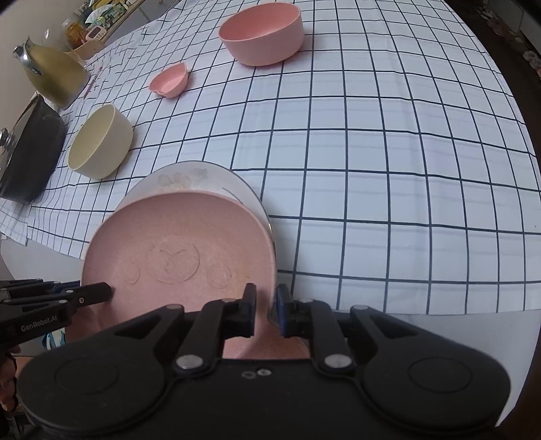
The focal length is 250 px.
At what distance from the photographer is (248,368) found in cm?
5.5

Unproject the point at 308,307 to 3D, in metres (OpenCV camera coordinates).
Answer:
(0.018, 0.032, 0.098)

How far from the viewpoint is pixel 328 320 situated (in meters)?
0.083

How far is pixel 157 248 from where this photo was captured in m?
0.199

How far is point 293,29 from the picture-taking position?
0.232 m

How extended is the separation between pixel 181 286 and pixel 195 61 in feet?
1.190

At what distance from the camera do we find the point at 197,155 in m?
0.275

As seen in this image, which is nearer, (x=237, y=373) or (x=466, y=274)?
(x=237, y=373)

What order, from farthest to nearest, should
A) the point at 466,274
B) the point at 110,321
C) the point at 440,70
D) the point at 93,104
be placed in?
the point at 93,104 → the point at 440,70 → the point at 110,321 → the point at 466,274

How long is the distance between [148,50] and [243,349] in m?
0.618

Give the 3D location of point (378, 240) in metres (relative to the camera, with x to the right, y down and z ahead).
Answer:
(0.094, 0.009, 0.194)

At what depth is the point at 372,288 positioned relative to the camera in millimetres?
186

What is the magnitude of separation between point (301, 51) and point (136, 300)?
1.167 ft

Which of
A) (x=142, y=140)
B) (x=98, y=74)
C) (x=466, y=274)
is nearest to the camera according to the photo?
(x=466, y=274)

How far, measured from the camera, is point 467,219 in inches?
6.76

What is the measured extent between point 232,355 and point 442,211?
0.204 m

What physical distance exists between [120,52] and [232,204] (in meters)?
0.685

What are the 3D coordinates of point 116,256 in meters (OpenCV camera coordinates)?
(-0.136, 0.024, 0.200)

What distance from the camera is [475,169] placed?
0.178 meters

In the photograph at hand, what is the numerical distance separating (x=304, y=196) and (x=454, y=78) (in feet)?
0.853

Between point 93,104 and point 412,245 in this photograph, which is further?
point 93,104

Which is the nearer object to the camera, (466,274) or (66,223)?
(466,274)

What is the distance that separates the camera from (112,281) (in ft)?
0.643
